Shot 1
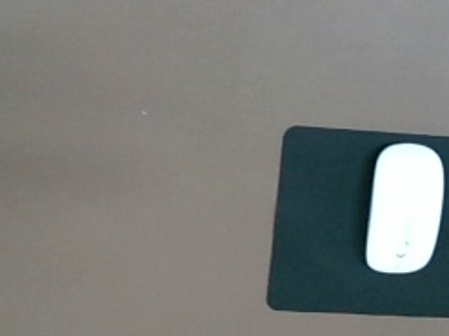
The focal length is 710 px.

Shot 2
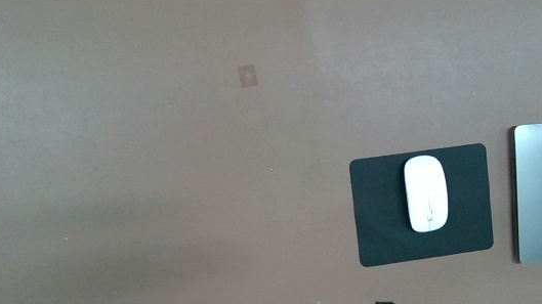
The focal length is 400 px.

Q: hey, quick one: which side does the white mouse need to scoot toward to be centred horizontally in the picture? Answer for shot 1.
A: Left.
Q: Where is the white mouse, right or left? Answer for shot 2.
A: Right.
